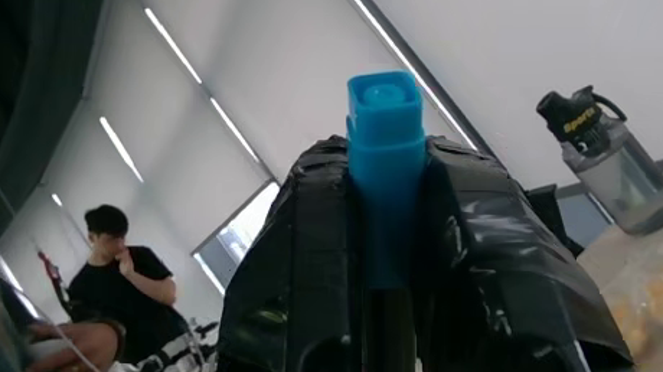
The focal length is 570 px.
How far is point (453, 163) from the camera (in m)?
0.08
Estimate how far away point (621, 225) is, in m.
0.68
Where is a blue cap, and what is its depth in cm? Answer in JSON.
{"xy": [384, 118], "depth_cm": 7.7}
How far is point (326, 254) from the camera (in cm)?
6.6
